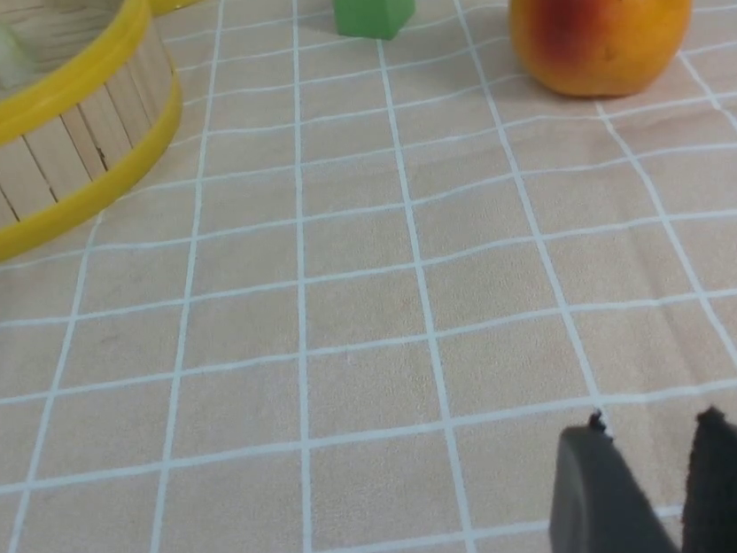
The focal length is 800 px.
camera proximity the spot at pixel (377,137) vs the spot at pixel (487,351):
spot at pixel (487,351)
camera proximity the spot at pixel (723,506) vs the spot at pixel (729,348):
spot at pixel (723,506)
camera proximity the spot at pixel (734,51) vs the spot at pixel (618,312):
spot at pixel (618,312)
the spot at pixel (364,3) depth (centimetres):
44.9
the spot at pixel (364,3) ↔ the spot at pixel (729,348) distance (centimetres):
27.5
the spot at pixel (377,137) to the spot at pixel (618,312) dist (centimetres):
15.3
the spot at pixel (734,51) / the spot at pixel (723,506) distance (centimetres):
33.9
